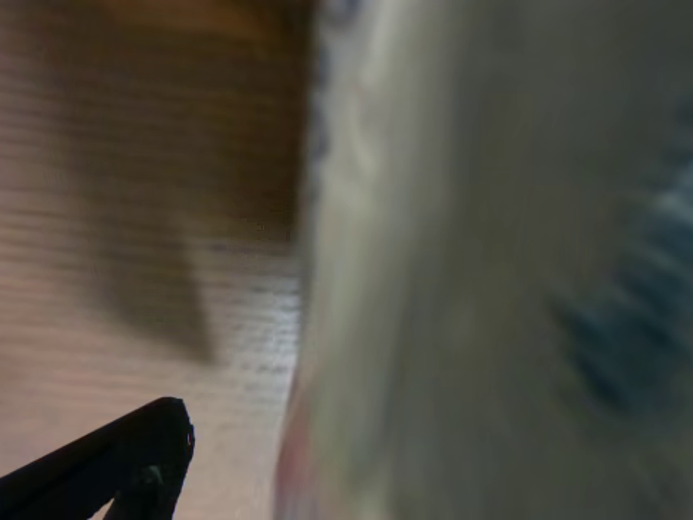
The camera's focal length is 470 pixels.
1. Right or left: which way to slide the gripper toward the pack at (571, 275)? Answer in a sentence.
To center on the pack at (571, 275), the arm must translate right.
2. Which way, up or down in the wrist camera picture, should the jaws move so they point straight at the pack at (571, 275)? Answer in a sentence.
In my own camera frame, to point at the pack at (571, 275) I have to go up.
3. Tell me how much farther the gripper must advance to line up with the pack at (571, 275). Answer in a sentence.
The pack at (571, 275) lies ahead of the gripper tips, along the gripper axis, by 17 millimetres.
